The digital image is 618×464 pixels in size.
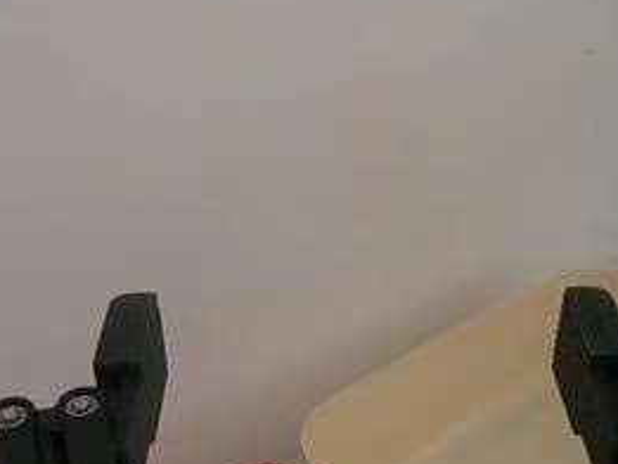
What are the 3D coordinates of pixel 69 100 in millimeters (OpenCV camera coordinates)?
(-104, -58, 414)

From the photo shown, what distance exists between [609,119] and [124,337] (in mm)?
659

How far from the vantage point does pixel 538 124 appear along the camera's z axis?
0.685m

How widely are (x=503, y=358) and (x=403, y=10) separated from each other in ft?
0.954

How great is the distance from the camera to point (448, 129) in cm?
61.1

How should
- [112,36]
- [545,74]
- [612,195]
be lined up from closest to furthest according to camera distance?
[112,36] < [545,74] < [612,195]

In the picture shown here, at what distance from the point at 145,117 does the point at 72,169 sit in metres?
0.043

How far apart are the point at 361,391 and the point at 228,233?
0.154 m

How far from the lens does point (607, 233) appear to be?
0.819m

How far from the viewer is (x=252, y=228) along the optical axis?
0.522 m

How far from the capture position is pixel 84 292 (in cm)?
45.6

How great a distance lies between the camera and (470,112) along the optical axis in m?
0.621

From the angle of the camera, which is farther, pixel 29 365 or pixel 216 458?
pixel 216 458

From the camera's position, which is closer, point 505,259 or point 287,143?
point 287,143

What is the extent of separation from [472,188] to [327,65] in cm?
18.5

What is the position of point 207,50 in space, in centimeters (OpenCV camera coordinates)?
(-4.9, -8.8, 45.5)

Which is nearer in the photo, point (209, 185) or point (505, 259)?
point (209, 185)

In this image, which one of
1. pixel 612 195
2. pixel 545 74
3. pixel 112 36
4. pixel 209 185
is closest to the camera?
pixel 112 36

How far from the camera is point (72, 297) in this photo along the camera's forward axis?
0.452 meters

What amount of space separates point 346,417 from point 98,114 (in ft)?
0.851

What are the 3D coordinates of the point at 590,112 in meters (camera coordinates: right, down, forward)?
(0.224, -0.095, 0.730)

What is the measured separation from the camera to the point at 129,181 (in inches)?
17.82

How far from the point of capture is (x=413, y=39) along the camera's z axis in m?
0.555
